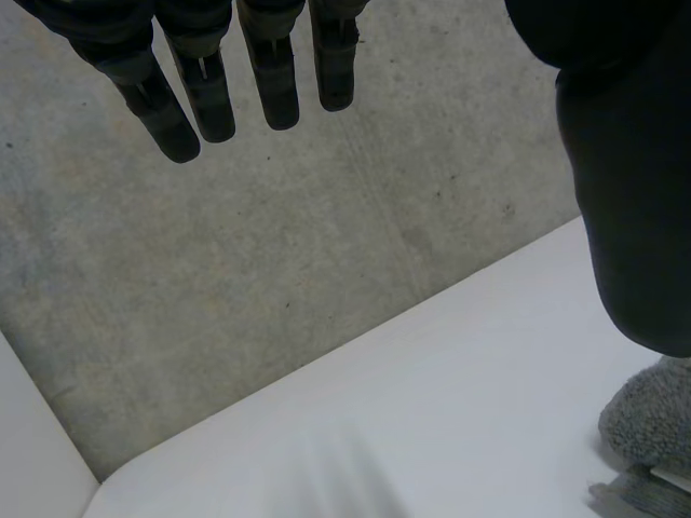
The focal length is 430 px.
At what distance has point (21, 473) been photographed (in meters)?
0.475

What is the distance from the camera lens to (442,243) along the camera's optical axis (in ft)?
2.387

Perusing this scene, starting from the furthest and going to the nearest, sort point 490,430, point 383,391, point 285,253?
point 285,253 > point 383,391 > point 490,430

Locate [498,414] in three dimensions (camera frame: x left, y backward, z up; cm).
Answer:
(-12.9, -35.8, -13.0)

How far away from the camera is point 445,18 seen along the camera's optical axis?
0.695 m

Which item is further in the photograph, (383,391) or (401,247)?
(401,247)

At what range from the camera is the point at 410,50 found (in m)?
0.685

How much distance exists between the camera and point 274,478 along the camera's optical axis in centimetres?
41.7

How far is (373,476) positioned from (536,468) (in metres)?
0.134

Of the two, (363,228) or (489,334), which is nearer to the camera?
(489,334)

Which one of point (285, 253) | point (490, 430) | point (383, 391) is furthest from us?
point (285, 253)

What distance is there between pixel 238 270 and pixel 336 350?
0.658 feet

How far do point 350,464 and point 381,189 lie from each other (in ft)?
1.434

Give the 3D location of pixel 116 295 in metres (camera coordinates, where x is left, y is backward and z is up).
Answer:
(0.336, -0.614, -0.048)

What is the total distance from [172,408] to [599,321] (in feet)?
1.925

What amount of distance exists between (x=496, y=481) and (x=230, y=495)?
0.886 ft

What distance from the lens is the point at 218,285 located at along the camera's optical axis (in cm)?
64.6

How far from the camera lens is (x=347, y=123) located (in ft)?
2.203

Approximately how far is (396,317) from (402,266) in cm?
8.7

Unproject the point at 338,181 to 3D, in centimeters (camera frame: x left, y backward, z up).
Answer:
(1.3, -67.6, 12.9)

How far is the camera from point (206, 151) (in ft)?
2.057

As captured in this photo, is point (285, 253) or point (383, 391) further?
point (285, 253)

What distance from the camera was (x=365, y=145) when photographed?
682 millimetres
